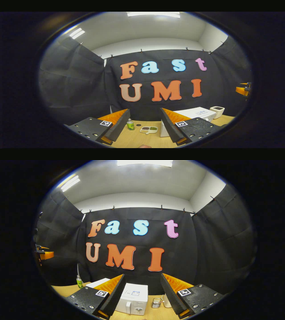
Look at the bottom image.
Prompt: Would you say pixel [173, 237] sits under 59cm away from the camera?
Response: Nope

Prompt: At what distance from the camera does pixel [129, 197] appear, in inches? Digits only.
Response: 77.7

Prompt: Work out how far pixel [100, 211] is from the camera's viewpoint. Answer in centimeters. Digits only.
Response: 105.3

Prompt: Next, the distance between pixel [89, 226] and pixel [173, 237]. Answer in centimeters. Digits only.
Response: 124.3

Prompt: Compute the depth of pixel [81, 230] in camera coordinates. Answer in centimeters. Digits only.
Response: 89.0

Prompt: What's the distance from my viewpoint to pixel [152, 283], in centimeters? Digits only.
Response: 65.8

